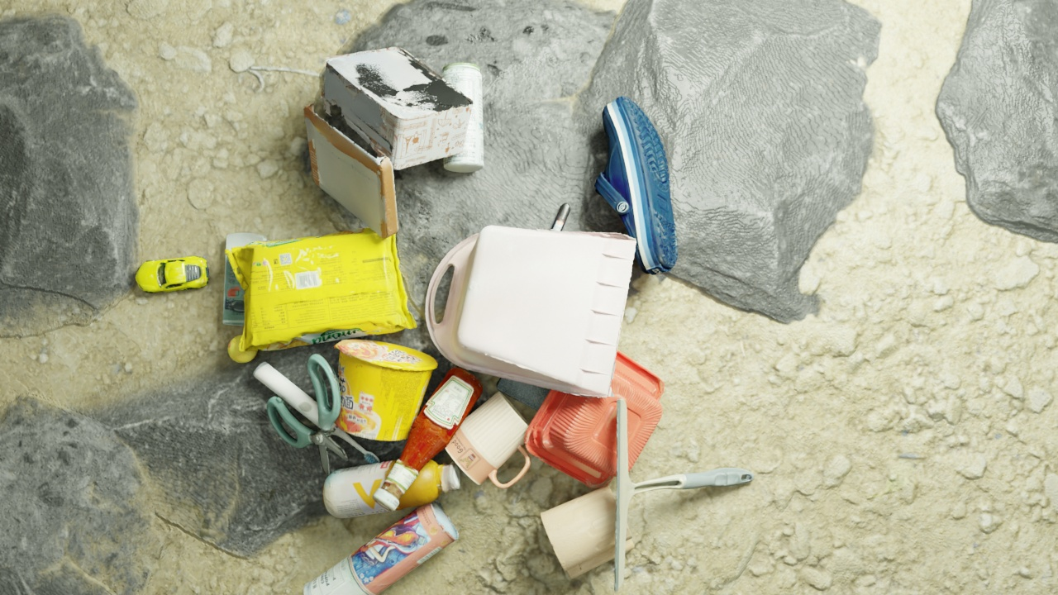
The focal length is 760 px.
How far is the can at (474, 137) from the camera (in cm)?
108.5
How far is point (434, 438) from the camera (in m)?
0.98
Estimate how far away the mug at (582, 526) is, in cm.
105.2
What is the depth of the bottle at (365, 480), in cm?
104.8
